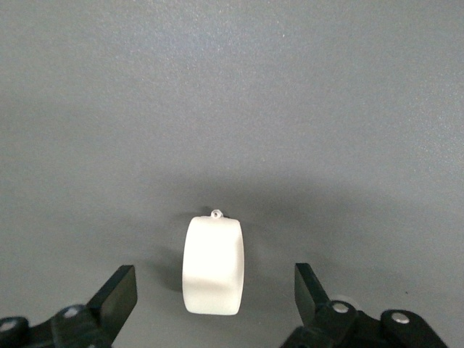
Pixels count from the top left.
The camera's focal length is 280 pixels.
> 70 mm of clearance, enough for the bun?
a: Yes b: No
a
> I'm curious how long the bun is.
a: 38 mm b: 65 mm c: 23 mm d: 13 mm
b
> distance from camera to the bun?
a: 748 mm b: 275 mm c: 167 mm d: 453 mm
c
